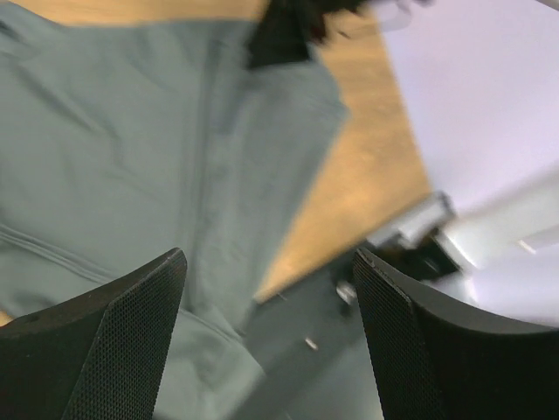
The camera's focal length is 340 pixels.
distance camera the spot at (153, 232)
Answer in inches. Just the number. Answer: 13.4
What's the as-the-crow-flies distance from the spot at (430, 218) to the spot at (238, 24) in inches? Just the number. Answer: 20.1
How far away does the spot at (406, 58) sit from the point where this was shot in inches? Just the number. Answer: 27.5
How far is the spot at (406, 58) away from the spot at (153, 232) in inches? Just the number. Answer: 24.6
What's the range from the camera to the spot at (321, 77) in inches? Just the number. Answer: 21.8
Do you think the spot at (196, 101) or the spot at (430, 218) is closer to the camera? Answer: spot at (196, 101)
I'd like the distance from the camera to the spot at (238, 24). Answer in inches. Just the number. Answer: 18.1
